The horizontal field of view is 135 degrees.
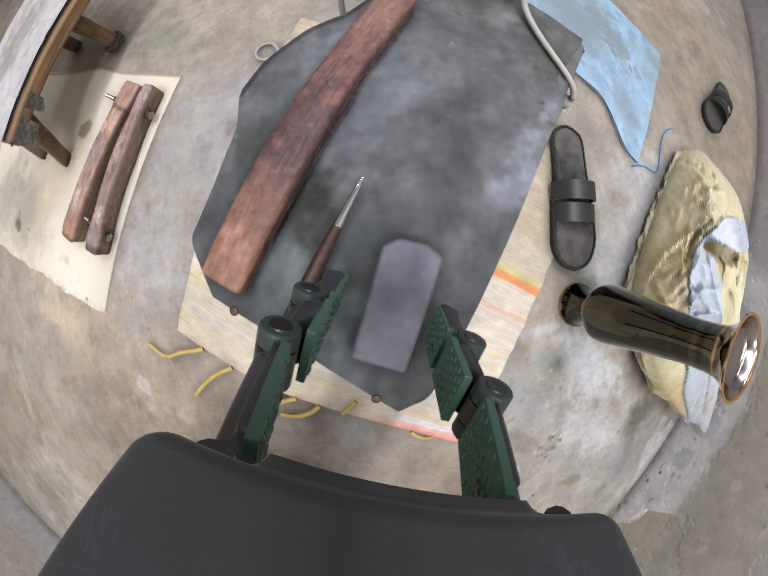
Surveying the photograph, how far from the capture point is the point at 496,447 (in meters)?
0.084

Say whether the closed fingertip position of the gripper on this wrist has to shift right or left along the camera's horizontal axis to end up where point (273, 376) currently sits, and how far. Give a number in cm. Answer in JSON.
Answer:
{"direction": "left", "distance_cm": 3.2}

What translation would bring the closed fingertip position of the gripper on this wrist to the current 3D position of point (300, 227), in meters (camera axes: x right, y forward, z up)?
(-0.061, 0.058, 0.062)

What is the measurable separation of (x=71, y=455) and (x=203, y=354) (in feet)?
2.138

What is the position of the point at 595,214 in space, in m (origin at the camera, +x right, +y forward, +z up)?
(0.373, 0.483, 0.130)

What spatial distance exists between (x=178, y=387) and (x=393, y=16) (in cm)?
62.6

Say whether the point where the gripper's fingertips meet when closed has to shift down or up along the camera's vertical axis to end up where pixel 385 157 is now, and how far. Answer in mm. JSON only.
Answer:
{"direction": "up", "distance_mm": 113}

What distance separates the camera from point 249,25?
1.383 ft

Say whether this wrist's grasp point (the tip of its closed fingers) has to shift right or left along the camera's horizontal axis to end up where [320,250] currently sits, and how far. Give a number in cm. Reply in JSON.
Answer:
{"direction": "left", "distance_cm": 4.5}

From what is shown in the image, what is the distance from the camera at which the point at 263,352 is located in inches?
4.05

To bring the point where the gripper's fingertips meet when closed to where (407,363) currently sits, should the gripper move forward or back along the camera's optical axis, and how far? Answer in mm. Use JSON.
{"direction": "forward", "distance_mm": 53}

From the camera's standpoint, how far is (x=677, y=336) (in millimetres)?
248

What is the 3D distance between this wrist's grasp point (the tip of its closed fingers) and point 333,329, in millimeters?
79

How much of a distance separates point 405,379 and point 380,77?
0.770ft

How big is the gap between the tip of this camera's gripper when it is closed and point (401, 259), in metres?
0.058

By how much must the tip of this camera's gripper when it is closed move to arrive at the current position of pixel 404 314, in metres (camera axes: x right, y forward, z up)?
(0.013, 0.048, 0.000)

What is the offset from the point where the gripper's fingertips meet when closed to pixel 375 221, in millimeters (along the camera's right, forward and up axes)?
(-7, 60, 65)

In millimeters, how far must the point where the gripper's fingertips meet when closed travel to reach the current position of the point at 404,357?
61

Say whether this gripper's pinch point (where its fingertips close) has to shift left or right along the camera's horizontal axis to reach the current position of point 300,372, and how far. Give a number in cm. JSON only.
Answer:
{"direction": "left", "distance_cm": 3.3}

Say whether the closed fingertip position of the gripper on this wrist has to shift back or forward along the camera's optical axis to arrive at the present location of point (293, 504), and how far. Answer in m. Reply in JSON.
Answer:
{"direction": "back", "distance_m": 0.134}
